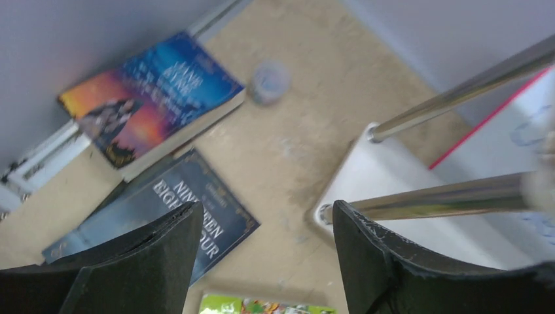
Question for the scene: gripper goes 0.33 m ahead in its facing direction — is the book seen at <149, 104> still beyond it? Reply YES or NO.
NO
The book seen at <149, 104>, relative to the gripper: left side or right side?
left
